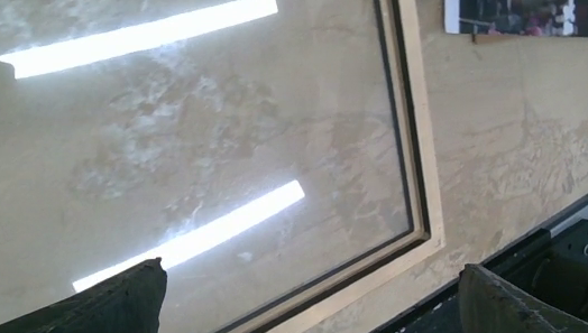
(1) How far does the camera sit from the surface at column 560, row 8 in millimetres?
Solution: 436 mm.
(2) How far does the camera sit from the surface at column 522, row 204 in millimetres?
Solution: 459 mm.
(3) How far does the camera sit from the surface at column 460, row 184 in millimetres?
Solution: 407 mm.
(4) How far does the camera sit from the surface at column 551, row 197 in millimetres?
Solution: 484 mm.
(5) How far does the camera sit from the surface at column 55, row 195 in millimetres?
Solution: 254 mm.
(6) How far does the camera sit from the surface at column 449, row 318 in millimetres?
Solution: 428 mm.
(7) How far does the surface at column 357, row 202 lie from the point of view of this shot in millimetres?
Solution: 352 mm.
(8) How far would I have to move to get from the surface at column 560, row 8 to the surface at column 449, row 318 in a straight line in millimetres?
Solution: 309 mm.
